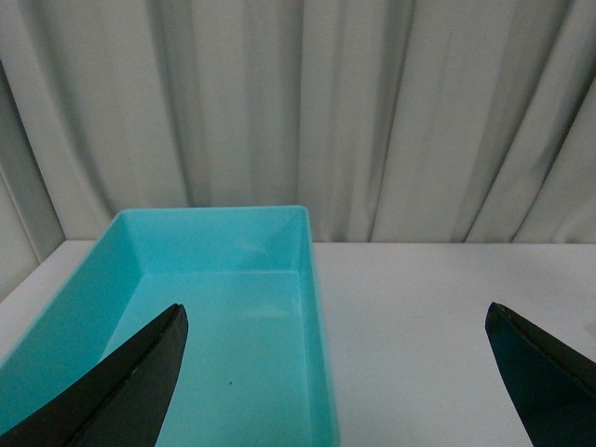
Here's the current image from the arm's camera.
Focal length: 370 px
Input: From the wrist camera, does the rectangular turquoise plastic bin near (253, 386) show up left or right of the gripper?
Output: Going by the photo, left.
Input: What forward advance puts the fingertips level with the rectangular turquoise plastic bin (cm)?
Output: About 15.9 centimetres, forward only.
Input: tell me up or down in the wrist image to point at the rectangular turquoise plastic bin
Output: Down, in the camera frame.
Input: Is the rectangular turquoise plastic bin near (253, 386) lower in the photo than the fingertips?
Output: Yes.
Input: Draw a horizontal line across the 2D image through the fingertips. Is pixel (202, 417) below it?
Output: Yes.
